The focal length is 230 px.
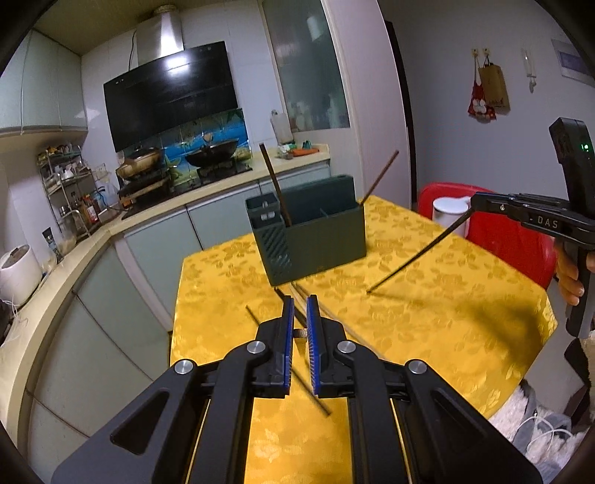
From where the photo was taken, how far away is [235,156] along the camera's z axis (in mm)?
1447

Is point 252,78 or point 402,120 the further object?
point 252,78

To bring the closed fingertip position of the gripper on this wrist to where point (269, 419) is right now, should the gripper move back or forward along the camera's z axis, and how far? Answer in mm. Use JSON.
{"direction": "forward", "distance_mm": 88}

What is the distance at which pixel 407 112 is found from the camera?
1.802m

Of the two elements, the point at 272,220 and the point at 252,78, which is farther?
the point at 252,78

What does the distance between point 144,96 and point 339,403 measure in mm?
1632

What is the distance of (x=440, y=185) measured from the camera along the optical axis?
78.3 centimetres

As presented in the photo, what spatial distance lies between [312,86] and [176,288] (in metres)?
1.298

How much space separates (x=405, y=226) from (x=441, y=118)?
1850mm

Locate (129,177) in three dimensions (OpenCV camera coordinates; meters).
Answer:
(-0.907, -0.375, 0.958)

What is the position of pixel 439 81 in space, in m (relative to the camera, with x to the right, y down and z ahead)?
(1.281, -1.482, 1.347)

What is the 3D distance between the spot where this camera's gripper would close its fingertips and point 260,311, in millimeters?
282

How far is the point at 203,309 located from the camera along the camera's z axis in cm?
42.0

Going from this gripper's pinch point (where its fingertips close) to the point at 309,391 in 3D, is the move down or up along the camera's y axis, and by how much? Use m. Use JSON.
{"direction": "down", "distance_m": 0.145}

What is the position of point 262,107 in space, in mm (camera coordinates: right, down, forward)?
(-241, -972, 1375)

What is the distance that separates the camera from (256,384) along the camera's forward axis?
66 mm

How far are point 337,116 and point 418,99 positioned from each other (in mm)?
1503

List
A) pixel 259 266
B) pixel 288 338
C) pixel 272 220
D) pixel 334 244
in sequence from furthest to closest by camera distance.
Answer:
pixel 259 266, pixel 334 244, pixel 272 220, pixel 288 338

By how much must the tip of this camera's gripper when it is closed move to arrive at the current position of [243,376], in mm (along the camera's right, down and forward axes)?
(-17, 6, -67)

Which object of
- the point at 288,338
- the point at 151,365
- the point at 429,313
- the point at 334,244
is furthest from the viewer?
the point at 151,365

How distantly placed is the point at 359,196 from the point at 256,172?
489 mm

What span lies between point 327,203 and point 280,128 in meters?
1.210

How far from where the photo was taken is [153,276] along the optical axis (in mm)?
1025

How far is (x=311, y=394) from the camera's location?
0.793 ft

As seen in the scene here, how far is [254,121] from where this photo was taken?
140.5cm

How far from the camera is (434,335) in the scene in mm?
268
